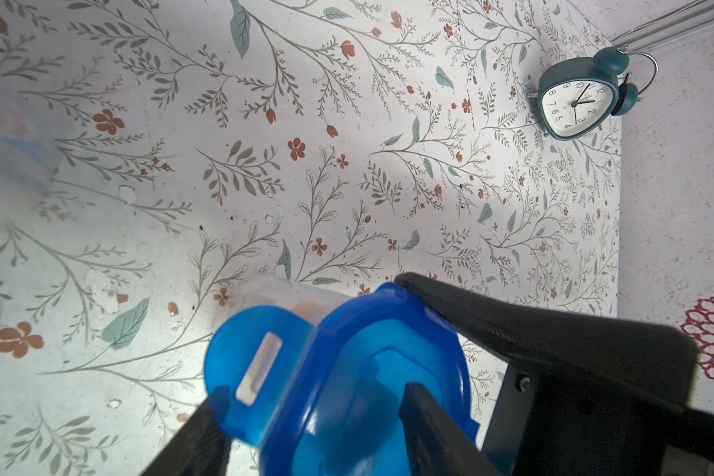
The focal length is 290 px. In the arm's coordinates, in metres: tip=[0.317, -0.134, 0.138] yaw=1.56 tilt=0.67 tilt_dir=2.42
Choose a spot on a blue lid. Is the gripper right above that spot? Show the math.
Blue lid: at (324, 424)
Spot straight below the gripper: (325, 398)
Error right in the picture ≈ -0.001 m
Error up in the picture ≈ -0.008 m
Picture right, in the arm's axes = (cos(yaw), sin(yaw)) = (cos(1.56), sin(1.56)) = (0.011, 1.000)
Picture up, in the arm's axes = (-sin(yaw), cos(yaw)) = (-1.000, 0.011)
Move = error right · picture right + error up · picture up = -0.001 · (0.011, 1.000) + (-0.008) · (-1.000, 0.011) = (0.008, -0.001) m
New position = tip + move = (0.317, -0.134) + (0.008, -0.001) = (0.325, -0.135) m
Length of the move = √(0.008² + (-0.001)²) = 0.008 m
Lined up (within 0.02 m)? 0.008 < 0.02, so yes
